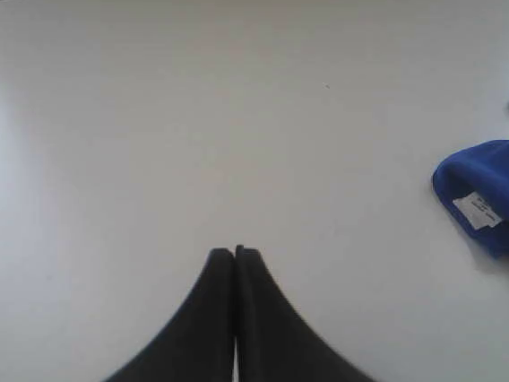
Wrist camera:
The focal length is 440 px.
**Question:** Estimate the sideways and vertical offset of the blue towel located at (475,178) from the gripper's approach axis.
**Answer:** 5.6 inches right, 1.1 inches down

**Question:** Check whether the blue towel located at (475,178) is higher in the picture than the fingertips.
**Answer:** yes

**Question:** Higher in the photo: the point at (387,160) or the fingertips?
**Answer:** the point at (387,160)

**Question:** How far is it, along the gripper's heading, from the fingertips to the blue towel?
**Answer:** 5.4 inches

